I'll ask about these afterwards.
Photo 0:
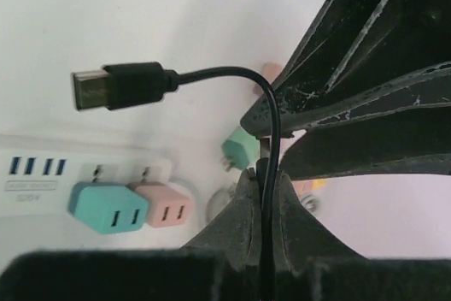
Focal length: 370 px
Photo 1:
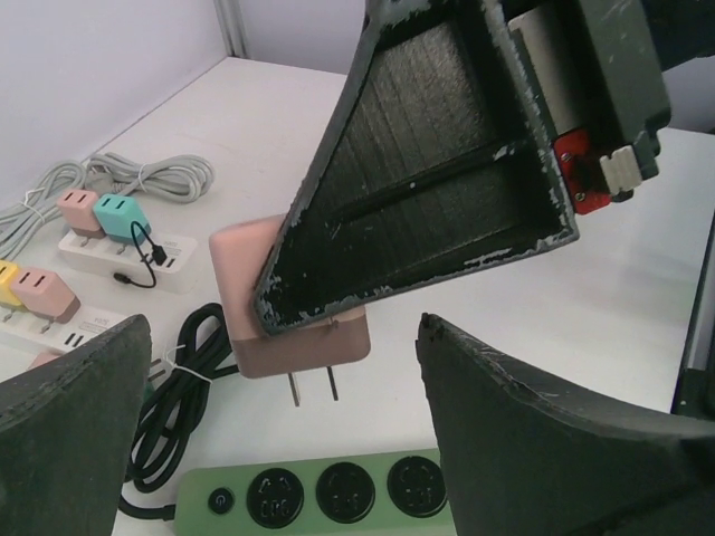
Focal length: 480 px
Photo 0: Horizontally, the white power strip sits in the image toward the left.
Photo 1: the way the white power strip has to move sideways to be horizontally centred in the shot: right.
